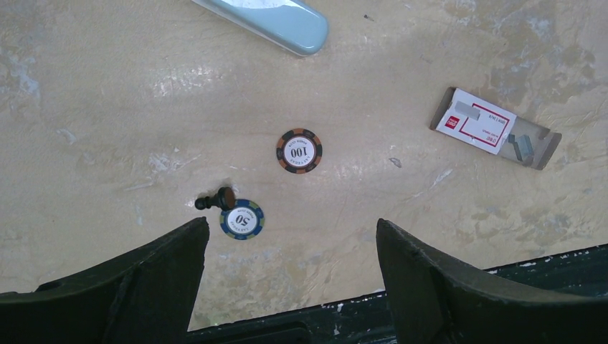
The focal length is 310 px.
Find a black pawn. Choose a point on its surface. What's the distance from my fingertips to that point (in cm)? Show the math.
Where the fingertips would meet: at (292, 225), depth: about 14.8 cm
Black pawn: at (222, 200), depth: about 25.6 cm
Ahead = object depth - fingertip depth = 25.6 - 14.8 = 10.8 cm
Right of the fingertips: about -6.4 cm
Down from the fingertips: about -0.3 cm
Distance = sqrt(ahead^2 + right^2 + down^2) = sqrt(10.8^2 + (-6.4)^2 + (-0.3)^2) = 12.6 cm
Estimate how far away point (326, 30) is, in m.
0.209
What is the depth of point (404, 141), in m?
0.279
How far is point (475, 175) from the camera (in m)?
0.298
